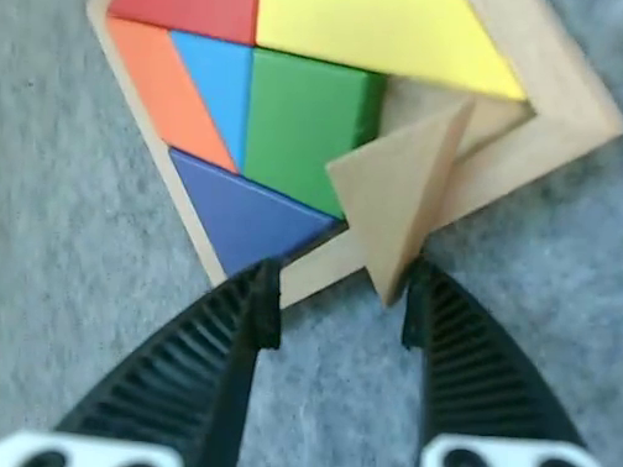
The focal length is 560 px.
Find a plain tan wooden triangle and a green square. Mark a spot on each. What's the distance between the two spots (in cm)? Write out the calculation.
Plain tan wooden triangle: at (388, 183), depth ≈ 11.1 cm
Green square: at (314, 109), depth ≈ 13.2 cm
Difference across the image ≈ 2.3 cm
Depth difference = 13.2 - 11.1 = 2.1 cm
Distance = sqrt(difference across the image^2 + depth difference^2) = sqrt(2.3^2 + 2.1^2) = 3.1 cm
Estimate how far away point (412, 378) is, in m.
0.14
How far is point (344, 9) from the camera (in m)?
0.12
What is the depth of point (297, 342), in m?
0.16
